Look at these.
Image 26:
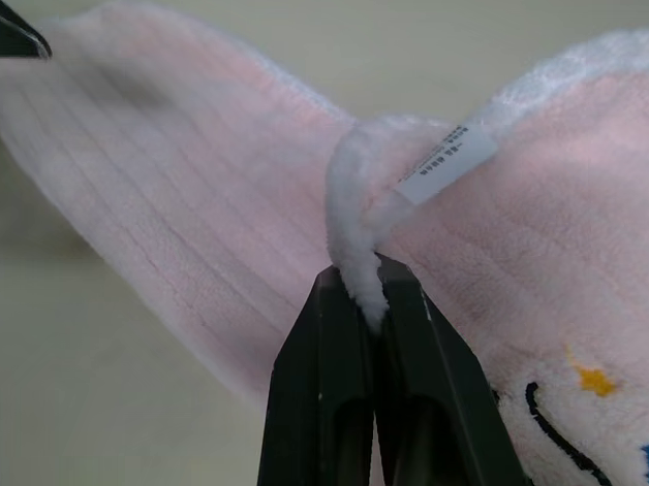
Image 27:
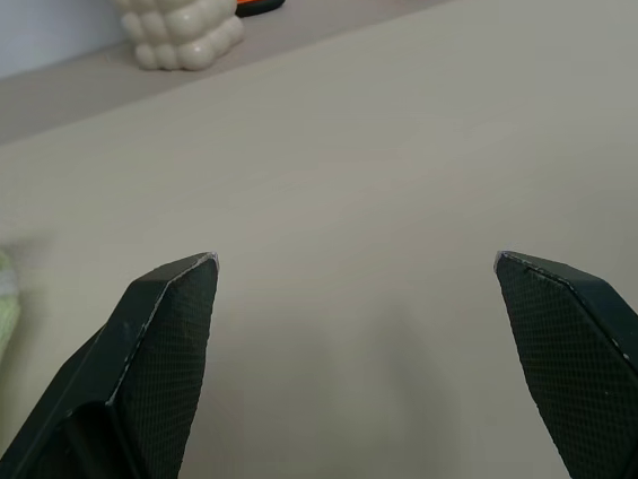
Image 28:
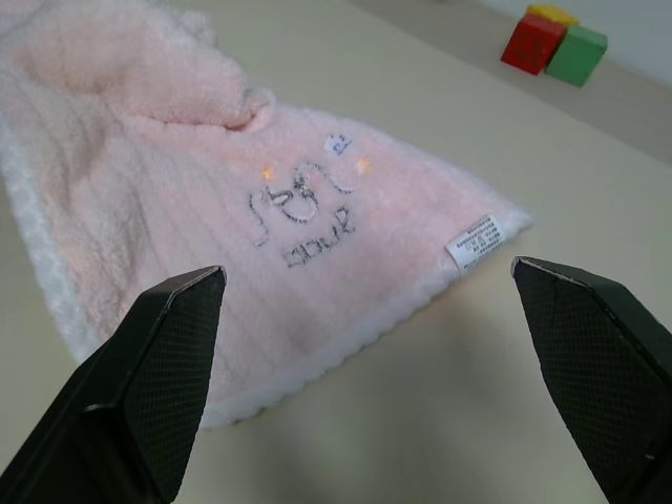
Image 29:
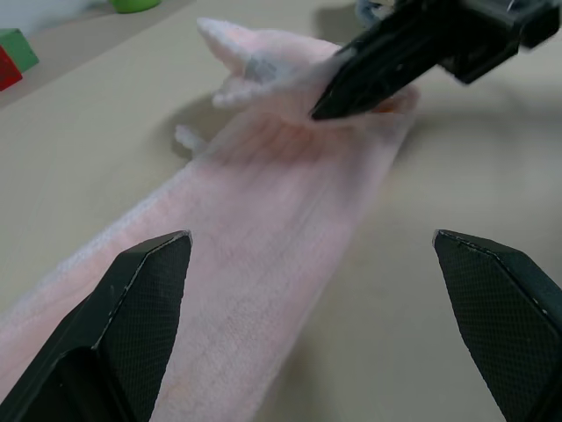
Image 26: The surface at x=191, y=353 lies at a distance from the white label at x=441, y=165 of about 87 millimetres.
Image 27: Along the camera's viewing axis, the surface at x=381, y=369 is 137 millimetres out.
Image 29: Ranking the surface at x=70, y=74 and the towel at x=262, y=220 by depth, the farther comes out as the surface at x=70, y=74.
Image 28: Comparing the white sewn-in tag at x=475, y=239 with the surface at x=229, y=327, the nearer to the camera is the surface at x=229, y=327.
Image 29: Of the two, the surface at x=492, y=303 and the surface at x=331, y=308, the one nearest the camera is the surface at x=492, y=303.
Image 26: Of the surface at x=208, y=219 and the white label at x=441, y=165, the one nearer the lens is the white label at x=441, y=165.
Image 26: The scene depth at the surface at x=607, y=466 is 73 millimetres.
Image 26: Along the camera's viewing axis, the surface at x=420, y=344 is 62 millimetres out.
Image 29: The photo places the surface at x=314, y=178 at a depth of 194 millimetres.
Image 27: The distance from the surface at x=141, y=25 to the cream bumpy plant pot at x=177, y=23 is 43 millimetres.
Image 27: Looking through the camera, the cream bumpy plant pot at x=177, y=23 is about 379 millimetres away.
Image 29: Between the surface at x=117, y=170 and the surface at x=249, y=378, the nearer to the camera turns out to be the surface at x=249, y=378.
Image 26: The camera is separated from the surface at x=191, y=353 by 119 millimetres.
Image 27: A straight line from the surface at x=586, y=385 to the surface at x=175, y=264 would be 75 millimetres long.
